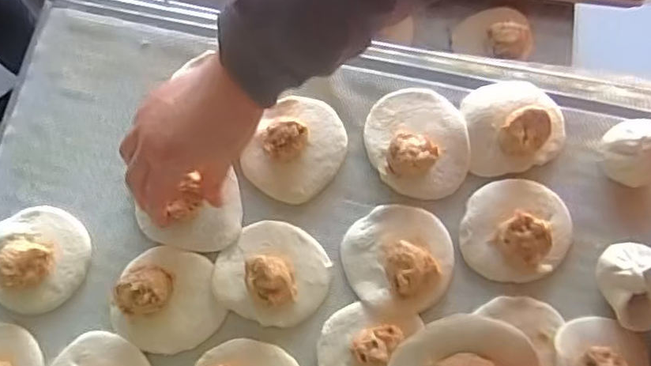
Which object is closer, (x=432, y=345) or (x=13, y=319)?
(x=432, y=345)

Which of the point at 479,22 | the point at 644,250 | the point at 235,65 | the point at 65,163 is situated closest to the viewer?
the point at 235,65

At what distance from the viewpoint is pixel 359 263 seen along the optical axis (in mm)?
488

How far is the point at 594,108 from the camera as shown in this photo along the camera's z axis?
20.68 inches

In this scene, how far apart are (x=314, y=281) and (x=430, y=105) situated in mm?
189

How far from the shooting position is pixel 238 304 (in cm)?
48.2

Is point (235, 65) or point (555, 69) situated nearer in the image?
point (235, 65)

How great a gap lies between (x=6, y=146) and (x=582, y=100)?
1.738 ft

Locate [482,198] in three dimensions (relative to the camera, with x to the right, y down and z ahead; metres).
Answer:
(0.135, 0.013, 0.496)

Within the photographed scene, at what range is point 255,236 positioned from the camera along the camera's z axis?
49.5 centimetres

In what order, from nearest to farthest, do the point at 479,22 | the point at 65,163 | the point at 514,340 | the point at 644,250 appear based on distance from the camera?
1. the point at 514,340
2. the point at 644,250
3. the point at 65,163
4. the point at 479,22

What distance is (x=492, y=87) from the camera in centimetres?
52.7

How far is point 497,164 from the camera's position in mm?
508

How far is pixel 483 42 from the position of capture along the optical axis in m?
0.634

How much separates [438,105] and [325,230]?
0.151m

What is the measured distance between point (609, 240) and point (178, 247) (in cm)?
36.9

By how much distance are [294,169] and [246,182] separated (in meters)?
0.043

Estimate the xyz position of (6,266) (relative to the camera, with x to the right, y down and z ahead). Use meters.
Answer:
(-0.258, 0.067, 0.462)

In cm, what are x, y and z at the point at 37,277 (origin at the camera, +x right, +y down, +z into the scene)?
(-24.1, 7.9, 47.7)

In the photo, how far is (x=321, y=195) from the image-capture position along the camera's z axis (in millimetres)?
510

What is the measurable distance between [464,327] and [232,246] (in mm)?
219

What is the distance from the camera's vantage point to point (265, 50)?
1.266 ft

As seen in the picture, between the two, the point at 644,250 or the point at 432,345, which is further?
the point at 644,250
